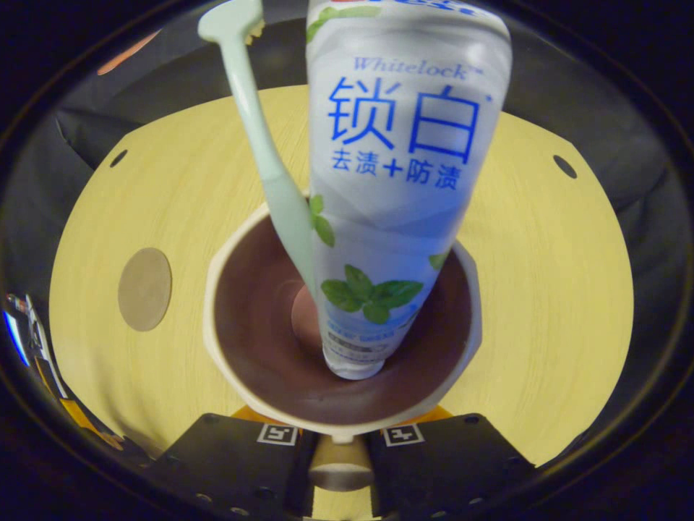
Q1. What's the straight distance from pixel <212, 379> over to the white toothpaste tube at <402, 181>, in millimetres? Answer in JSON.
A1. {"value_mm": 207}

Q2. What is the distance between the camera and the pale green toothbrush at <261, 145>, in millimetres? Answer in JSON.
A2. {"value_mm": 61}

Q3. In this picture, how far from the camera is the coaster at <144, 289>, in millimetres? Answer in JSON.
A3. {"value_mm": 168}

